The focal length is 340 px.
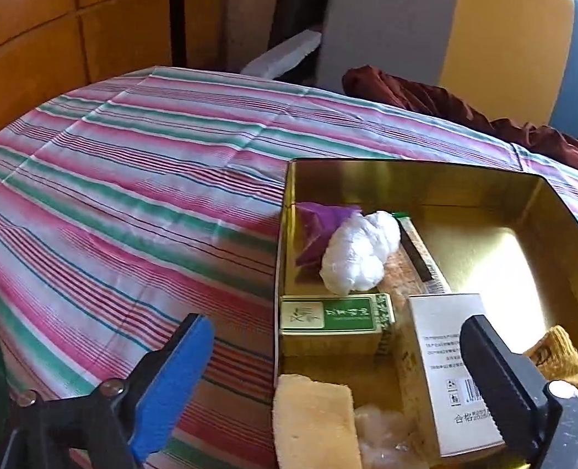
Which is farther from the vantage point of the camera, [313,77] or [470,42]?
[313,77]

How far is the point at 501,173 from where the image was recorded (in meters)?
0.288

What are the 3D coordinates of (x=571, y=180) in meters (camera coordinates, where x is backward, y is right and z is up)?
(-0.376, 0.423, 0.079)

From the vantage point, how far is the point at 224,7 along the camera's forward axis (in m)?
1.145

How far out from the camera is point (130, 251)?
0.284 metres

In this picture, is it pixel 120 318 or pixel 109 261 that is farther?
pixel 109 261

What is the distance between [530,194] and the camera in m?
0.299

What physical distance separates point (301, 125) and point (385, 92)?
196 mm

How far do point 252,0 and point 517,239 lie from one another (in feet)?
4.383

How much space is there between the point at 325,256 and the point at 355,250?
0.75 inches

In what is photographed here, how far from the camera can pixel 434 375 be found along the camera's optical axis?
0.149 m

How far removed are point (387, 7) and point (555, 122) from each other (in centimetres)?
62.7

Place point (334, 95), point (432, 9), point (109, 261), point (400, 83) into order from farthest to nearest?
point (432, 9)
point (400, 83)
point (334, 95)
point (109, 261)

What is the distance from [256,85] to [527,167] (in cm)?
45.6

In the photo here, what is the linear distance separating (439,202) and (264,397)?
9.93 inches

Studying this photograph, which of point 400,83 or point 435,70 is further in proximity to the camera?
point 435,70

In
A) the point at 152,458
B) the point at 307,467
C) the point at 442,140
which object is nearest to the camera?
the point at 307,467

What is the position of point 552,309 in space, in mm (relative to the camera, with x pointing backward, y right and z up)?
(-230, 232, -71)

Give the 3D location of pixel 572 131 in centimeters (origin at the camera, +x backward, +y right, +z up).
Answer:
(-74.2, 87.2, 31.9)

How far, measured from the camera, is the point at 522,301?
0.787ft

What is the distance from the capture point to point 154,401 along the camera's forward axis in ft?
0.238

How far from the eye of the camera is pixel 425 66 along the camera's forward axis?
840mm

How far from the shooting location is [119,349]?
21.6cm
